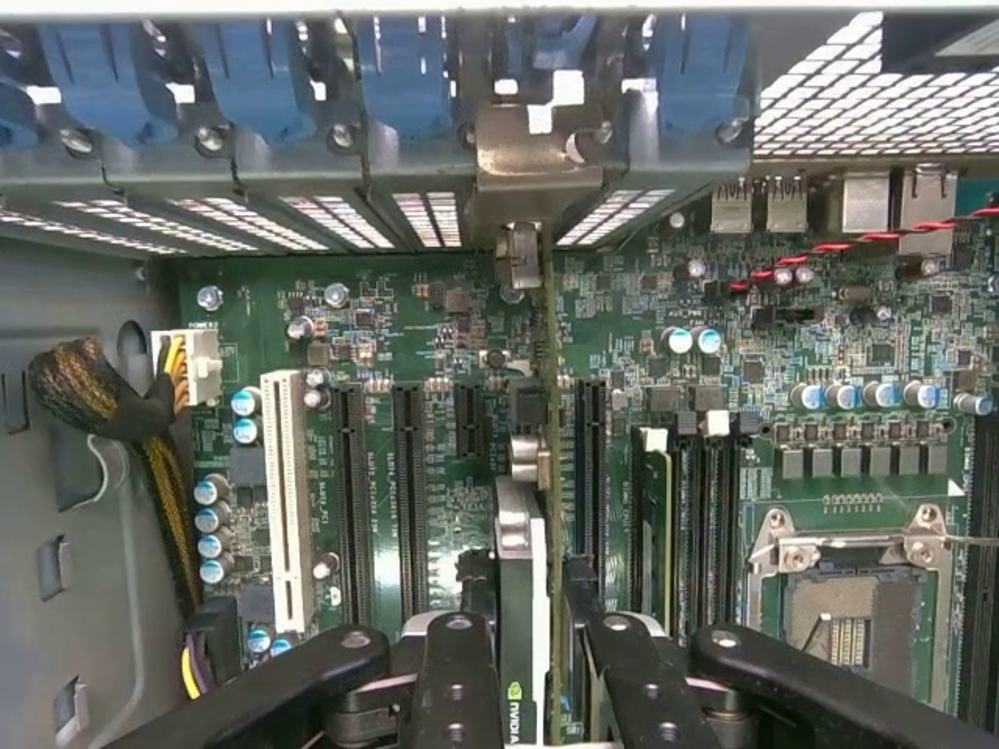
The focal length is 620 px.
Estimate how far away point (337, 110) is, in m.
0.094
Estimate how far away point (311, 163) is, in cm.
9.6
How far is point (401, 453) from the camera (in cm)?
20.8
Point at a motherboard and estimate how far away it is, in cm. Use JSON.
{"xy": [765, 445], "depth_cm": 21.6}
